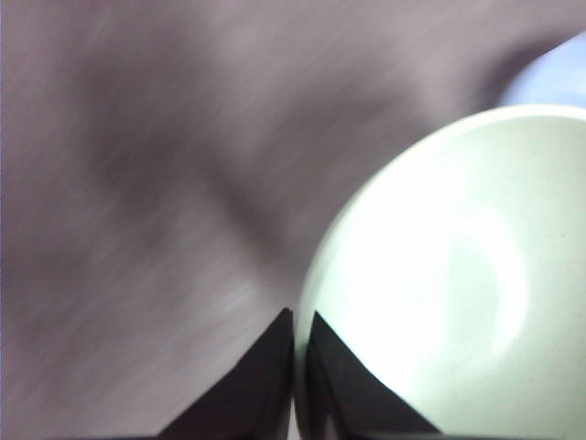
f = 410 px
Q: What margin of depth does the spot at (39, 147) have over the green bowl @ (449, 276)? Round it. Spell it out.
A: five centimetres
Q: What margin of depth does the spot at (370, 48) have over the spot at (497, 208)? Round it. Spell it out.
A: eleven centimetres
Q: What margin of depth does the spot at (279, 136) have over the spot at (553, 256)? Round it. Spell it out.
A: nine centimetres
